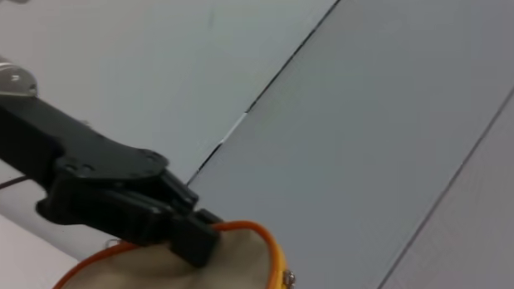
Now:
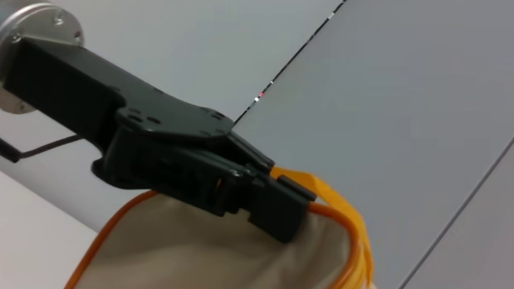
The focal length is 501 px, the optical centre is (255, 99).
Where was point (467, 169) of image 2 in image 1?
[424, 191]
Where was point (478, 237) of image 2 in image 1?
[435, 255]
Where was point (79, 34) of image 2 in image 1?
[34, 86]
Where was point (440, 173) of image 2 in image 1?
[399, 195]
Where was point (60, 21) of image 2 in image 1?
[16, 77]
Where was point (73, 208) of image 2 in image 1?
[53, 243]
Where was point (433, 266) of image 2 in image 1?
[394, 285]
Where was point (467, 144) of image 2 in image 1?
[423, 167]
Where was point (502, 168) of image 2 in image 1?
[455, 188]
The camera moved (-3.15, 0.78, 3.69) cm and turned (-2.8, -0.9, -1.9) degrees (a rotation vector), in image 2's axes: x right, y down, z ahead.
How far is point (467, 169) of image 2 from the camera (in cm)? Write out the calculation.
In image 1: (424, 191)
Lens distortion: small
Corrected for the turn = (424, 191) rotated by (2.8, 0.9, 1.9) degrees = (429, 172)
Parallax in x = 429 - 467 = -38 px
Pixels from centre = 429 - 255 = 174 px
Depth = (focal length · move right - pixels from centre · move ahead) / parallax = (501 · (-3.15) - 174 · 3.69) / (-38) = (-1578.15 - 642.06) / (-38) = -2220.21 / (-38) = 58.4 cm
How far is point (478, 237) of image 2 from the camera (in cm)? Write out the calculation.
In image 1: (435, 255)
Lens distortion: small
Corrected for the turn = (435, 255) rotated by (2.8, 0.9, 1.9) degrees = (436, 235)
Parallax in x = 436 - 478 = -42 px
Pixels from centre = 436 - 255 = 181 px
Depth = (focal length · move right - pixels from centre · move ahead) / parallax = (501 · (-3.15) - 181 · 3.69) / (-42) = (-1578.15 - 667.89) / (-42) = -2246.04 / (-42) = 53.5 cm
